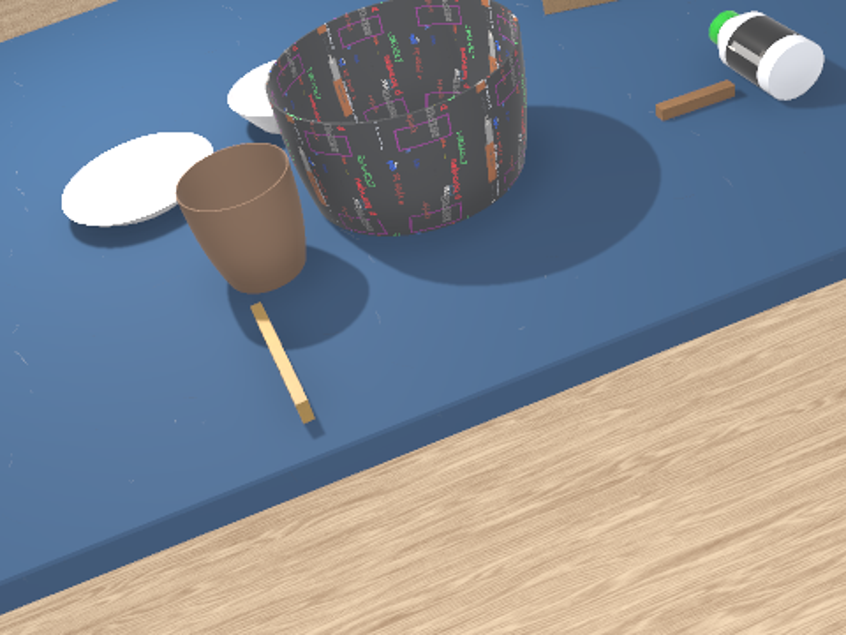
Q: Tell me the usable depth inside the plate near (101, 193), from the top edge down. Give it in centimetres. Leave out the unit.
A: 1.5
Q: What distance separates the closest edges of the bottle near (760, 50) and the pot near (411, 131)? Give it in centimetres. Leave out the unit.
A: 17.6
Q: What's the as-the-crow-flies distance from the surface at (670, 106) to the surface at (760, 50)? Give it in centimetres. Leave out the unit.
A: 8.0
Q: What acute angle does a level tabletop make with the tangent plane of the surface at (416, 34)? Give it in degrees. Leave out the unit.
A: 88
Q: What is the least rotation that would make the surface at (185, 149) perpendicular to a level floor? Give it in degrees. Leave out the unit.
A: 55
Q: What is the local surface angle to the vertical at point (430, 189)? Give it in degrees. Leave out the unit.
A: 7
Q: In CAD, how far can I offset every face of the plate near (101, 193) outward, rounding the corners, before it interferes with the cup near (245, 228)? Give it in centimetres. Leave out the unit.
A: 9.0
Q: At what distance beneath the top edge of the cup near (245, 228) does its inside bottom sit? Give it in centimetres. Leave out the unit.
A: 8.8
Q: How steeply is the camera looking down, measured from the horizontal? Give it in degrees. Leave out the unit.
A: 41
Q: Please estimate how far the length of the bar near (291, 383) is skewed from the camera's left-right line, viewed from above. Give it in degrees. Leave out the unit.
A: 67
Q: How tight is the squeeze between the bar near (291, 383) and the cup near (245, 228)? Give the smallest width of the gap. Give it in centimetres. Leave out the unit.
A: 3.0
